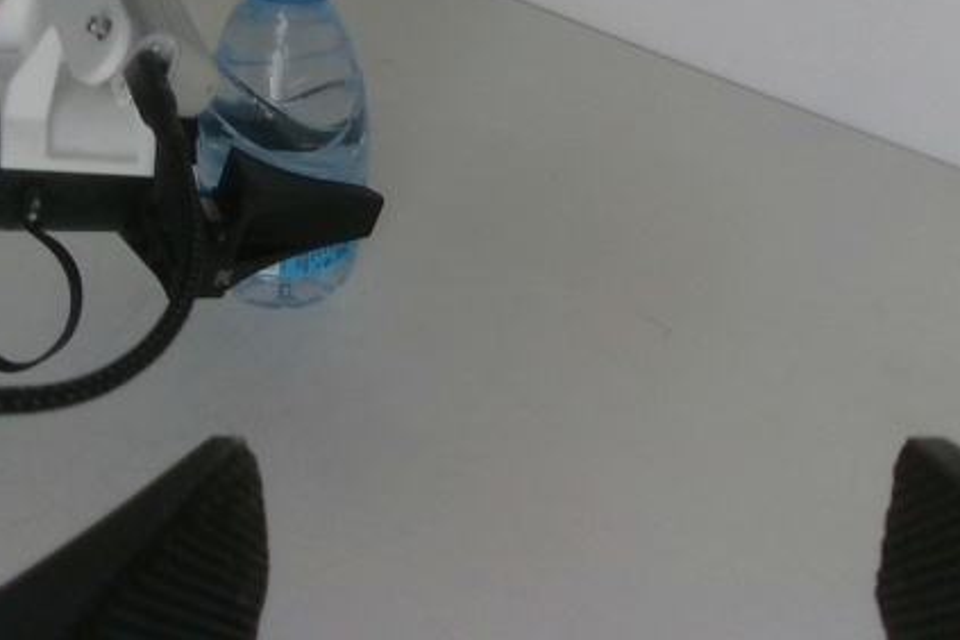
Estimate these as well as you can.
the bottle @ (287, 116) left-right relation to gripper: left
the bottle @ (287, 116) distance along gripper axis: 28.8 centimetres
